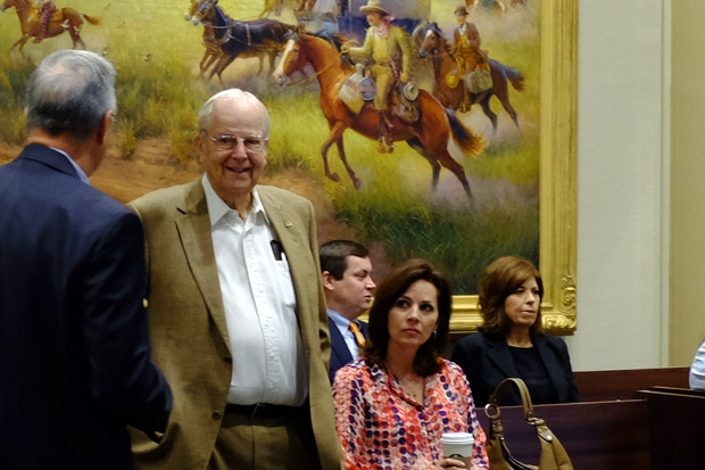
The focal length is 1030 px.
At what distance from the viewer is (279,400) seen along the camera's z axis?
347 cm

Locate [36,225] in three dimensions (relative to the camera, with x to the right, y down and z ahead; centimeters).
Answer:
(-78, -2, 255)

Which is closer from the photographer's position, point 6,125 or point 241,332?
point 241,332

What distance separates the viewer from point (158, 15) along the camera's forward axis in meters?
6.61

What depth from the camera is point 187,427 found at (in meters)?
3.34

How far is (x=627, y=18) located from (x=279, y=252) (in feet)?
18.2

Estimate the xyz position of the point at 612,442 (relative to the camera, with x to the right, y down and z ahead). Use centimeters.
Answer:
(144, 114, 568)

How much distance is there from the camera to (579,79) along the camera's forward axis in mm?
8086

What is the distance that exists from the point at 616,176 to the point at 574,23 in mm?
1272

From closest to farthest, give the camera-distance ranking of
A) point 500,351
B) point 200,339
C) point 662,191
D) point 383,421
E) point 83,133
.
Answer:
point 83,133, point 200,339, point 383,421, point 500,351, point 662,191

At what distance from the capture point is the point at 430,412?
14.3ft

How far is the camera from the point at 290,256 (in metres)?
3.65

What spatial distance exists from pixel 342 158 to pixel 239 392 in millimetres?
3867

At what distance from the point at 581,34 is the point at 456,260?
2.13 metres

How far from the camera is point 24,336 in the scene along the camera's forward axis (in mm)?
2516

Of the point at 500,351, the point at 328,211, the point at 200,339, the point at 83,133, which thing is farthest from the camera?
the point at 328,211

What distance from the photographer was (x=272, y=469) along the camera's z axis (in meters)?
3.43

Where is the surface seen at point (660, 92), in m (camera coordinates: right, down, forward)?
(2.51, -1.16, 8.40)

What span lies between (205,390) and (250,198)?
2.41 feet

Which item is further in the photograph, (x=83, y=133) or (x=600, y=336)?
(x=600, y=336)

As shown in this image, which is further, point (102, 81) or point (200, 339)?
point (200, 339)

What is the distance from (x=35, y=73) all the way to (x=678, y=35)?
6.77m

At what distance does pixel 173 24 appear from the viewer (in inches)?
261
